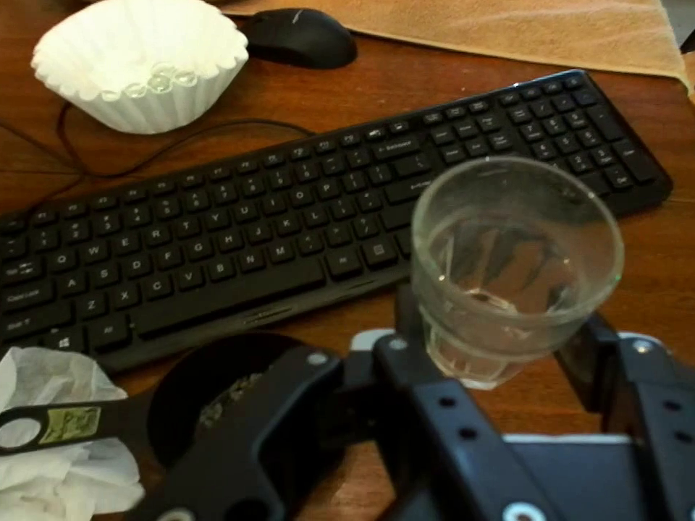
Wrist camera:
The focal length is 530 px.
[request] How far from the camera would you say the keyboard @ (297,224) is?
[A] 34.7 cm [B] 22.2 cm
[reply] [A] 34.7 cm
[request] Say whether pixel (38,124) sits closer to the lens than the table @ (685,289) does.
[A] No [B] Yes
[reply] [A] No
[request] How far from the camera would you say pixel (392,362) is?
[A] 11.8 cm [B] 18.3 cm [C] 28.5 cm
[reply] [A] 11.8 cm
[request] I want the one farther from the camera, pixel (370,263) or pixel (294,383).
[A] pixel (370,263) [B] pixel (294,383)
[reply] [A] pixel (370,263)
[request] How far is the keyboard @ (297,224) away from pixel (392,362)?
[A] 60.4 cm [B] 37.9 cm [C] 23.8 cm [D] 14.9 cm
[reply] [C] 23.8 cm
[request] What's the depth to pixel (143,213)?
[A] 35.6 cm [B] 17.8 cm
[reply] [A] 35.6 cm
